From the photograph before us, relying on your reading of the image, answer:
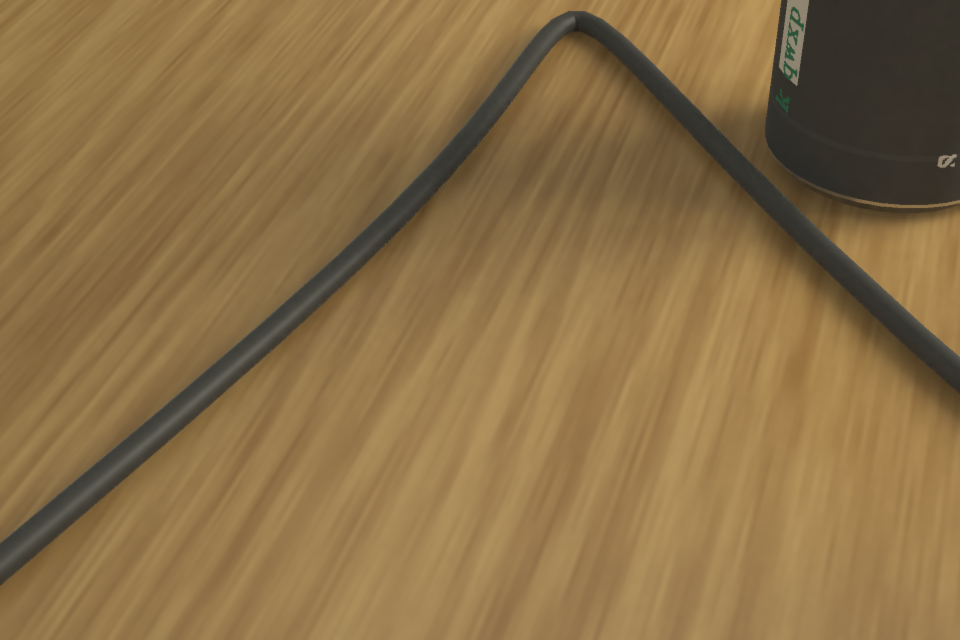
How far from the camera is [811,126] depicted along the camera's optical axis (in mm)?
437

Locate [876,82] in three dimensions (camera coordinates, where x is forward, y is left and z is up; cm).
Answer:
(41.9, -9.8, 5.9)

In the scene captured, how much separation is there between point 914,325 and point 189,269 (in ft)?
0.573

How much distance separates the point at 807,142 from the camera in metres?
0.440

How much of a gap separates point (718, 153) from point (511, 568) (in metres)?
0.166

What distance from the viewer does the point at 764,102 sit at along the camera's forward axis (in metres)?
0.491

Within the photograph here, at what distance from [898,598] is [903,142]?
0.141 meters

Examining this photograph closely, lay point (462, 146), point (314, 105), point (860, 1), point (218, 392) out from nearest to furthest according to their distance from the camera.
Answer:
1. point (218, 392)
2. point (860, 1)
3. point (462, 146)
4. point (314, 105)

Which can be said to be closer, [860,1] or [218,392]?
[218,392]

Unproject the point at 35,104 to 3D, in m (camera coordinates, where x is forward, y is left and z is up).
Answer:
(0.484, 0.127, 0.062)

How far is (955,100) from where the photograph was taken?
1.375 ft

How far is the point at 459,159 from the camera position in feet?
1.488

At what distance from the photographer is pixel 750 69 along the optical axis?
1.664 feet

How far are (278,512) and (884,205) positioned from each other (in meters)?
0.186

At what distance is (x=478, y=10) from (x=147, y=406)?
21.5 centimetres

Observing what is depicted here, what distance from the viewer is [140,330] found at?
1.299ft

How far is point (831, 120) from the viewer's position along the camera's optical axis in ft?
1.415

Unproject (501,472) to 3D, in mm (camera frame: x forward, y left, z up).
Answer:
(357, -5, -32)

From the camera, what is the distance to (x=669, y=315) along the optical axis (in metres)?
0.404

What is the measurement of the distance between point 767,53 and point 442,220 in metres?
0.138

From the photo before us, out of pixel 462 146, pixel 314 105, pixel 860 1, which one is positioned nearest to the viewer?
pixel 860 1

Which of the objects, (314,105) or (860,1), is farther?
(314,105)
